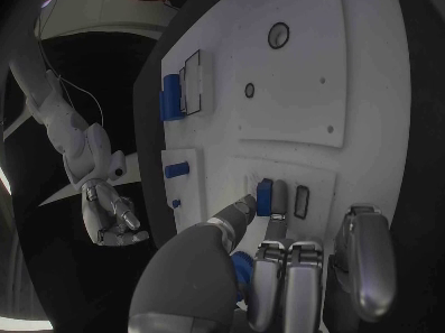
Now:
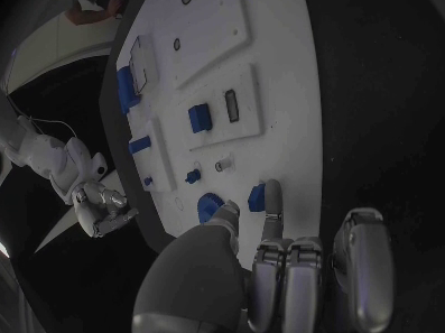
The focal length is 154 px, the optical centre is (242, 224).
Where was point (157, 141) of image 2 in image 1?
[197, 174]
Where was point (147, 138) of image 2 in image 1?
[186, 164]
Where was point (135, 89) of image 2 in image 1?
[181, 104]
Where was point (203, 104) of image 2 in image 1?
[269, 182]
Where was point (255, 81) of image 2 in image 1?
[332, 192]
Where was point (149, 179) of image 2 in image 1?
[178, 202]
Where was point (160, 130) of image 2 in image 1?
[203, 164]
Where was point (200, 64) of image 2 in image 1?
[275, 133]
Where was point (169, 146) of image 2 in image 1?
[210, 186]
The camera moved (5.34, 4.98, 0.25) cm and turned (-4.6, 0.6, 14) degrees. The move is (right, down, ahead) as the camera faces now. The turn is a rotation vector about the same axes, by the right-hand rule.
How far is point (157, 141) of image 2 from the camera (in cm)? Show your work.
In image 1: (197, 174)
Lens distortion: too large to triangulate
Depth ≈ 20.8 cm
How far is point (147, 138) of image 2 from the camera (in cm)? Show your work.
In image 1: (186, 164)
Lens distortion: too large to triangulate
Depth ≈ 21.1 cm
